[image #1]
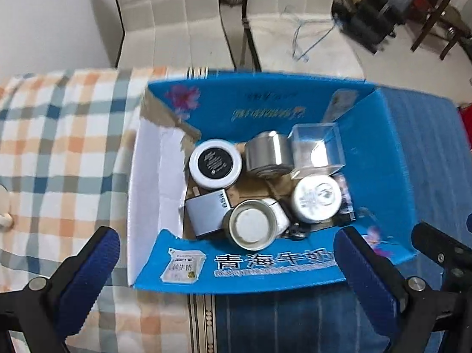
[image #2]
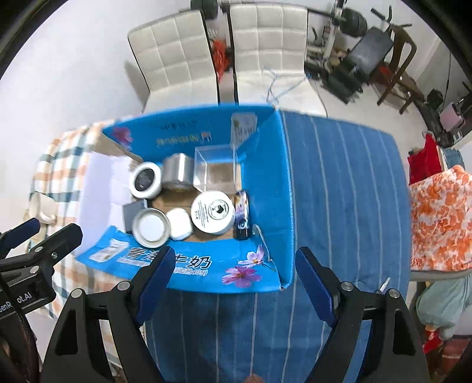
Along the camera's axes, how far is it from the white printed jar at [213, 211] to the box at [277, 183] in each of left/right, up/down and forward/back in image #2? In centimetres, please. 9.4 right, 4.3 up, 6.4 back
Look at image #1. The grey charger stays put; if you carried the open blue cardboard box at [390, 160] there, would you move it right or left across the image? left
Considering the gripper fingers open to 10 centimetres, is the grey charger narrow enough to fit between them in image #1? yes
